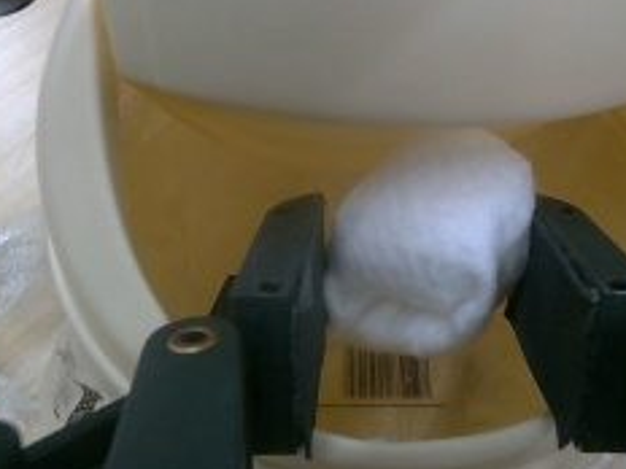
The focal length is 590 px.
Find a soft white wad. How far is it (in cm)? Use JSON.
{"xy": [433, 246], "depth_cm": 8.8}
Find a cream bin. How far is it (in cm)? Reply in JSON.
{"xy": [68, 190], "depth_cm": 8.7}
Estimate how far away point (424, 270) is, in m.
0.09
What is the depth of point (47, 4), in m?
0.35
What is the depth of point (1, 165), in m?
0.28
